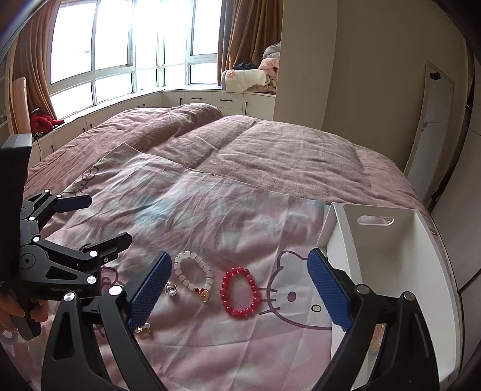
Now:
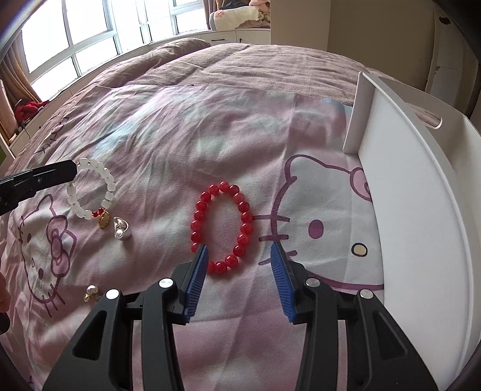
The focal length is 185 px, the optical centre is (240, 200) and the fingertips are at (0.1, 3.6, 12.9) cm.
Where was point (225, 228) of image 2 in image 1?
[240, 293]
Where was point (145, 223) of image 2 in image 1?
[187, 286]
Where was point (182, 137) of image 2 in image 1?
[211, 229]
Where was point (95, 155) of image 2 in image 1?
[138, 224]
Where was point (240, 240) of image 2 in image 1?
[249, 301]
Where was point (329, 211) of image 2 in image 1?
[300, 287]
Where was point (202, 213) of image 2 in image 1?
[227, 284]
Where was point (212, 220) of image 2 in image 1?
[232, 288]
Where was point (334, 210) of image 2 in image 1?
[303, 286]
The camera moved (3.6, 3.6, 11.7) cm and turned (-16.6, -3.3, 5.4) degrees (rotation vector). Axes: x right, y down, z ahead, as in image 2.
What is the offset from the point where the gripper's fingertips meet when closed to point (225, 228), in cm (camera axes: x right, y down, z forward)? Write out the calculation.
Match in image 1: (240, 293)
Lens distortion: small
Corrected for the turn = (240, 293) rotated by (16.6, 3.3, -5.4) degrees = (256, 232)
Parallax in x = 256 - 225 = 31 px
Pixels from centre = 256 - 240 = 16 px
Depth = (focal length · move right - pixels from centre · move ahead) / parallax = (185 · 3.6 - 16 · 11.7) / 31 = (666 - 187.2) / 31 = 478.8 / 31 = 15.4 cm
Right of the camera = (x - centre x) · depth / focal length = (225 - 240) · 15.4 / 185 = -1.2 cm
Down from the camera = (y - centre y) · depth / focal length = (228 - 200) · 15.4 / 185 = 2.3 cm
Offset = (right, down, depth) - fingertips = (-1.2, 2.3, 15.4) - (0.1, 3.6, 12.9) = (-1.3, -1.3, 2.5) cm
Between the fingers? no
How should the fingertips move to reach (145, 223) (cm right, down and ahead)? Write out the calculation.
Match in image 1: (187, 286)
Lens distortion: noticeable, but triangulation still works here
Corrected for the turn = (187, 286) rotated by (16.6, 3.3, -5.4) degrees = (208, 230)
Parallax in x = 208 - 145 = 63 px
Pixels from centre = 208 - 240 = -32 px
Depth = (focal length · move right - pixels from centre · move ahead) / parallax = (185 · 3.6 - (-32) · 11.7) / 63 = (666 - (-374.4)) / 63 = 1040.4 / 63 = 16.5 cm
Right of the camera ≈ -9.4 cm
Down from the camera ≈ 2.3 cm
Offset = (right, down, depth) - fingertips = (-9.4, 2.3, 16.5) - (0.1, 3.6, 12.9) = (-9.5, -1.3, 3.6) cm
Between the fingers? no
